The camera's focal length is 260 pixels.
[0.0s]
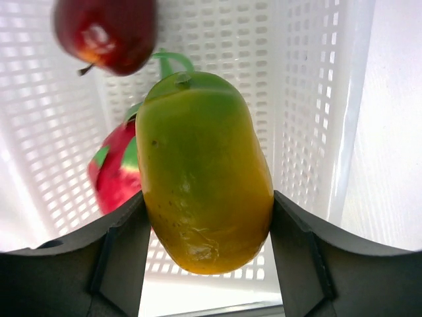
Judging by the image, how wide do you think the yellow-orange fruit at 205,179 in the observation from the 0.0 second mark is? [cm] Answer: Somewhere near 5.8 centimeters.
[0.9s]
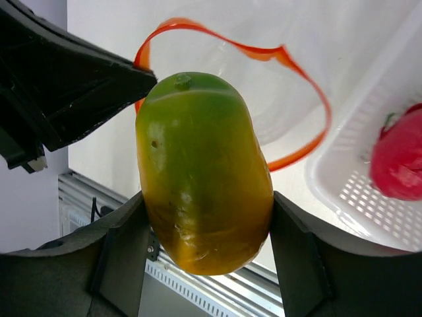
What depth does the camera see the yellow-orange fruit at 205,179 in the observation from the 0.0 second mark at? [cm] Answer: The yellow-orange fruit at 205,179 in the observation from the 0.0 second mark sits about 10.6 centimeters away.
